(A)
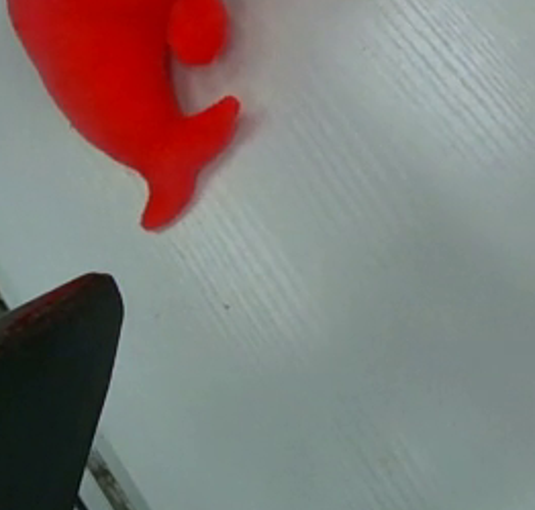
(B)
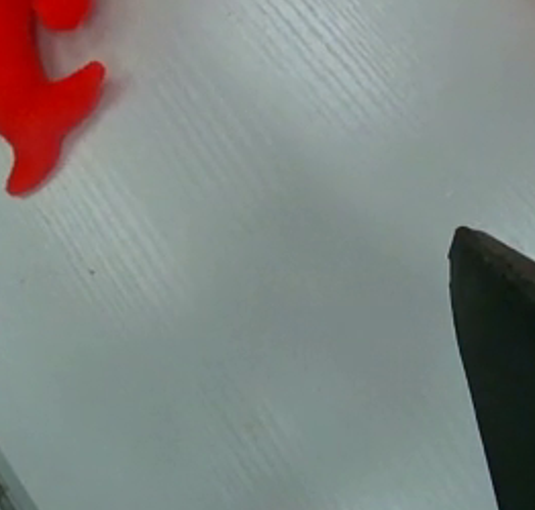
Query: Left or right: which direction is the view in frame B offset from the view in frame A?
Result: right
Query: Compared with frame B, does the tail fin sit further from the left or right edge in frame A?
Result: left
